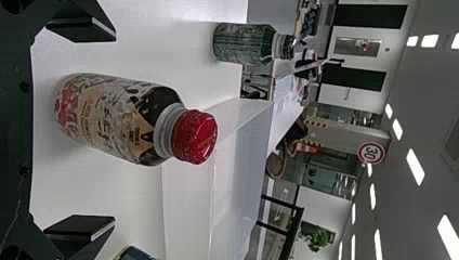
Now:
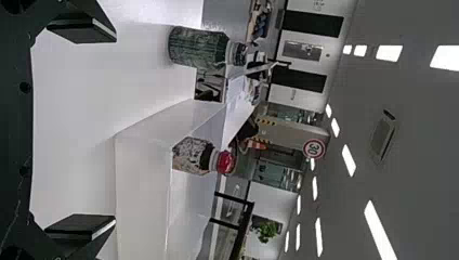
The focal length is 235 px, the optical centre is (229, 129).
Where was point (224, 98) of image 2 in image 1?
[271, 97]
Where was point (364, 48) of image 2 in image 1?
[434, 38]
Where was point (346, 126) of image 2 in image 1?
[412, 127]
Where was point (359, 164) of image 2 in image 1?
[429, 171]
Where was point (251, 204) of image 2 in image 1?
[300, 209]
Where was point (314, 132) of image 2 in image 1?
[371, 135]
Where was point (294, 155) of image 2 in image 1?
[349, 159]
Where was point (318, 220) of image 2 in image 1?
[378, 232]
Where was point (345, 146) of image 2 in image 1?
[411, 151]
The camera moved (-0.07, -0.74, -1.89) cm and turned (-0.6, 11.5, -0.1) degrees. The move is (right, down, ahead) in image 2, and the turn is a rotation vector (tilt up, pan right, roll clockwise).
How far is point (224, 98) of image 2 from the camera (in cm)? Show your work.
Match in image 1: (271, 97)
Lens distortion: small
Without the rotation = (271, 97) rotated by (0.6, -11.5, 0.1) degrees = (223, 95)
Shift in y = 95 - 98 = -3 px, too small to triangulate
Estimated depth ≈ 125.8 cm
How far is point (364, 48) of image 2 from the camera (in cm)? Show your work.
Match in image 1: (434, 38)
Lens distortion: small
Without the rotation = (434, 38) rotated by (0.6, -11.5, 0.1) degrees = (363, 48)
Shift in x = 363 - 364 = -1 px, too small to triangulate
Estimated depth ≈ 666.0 cm
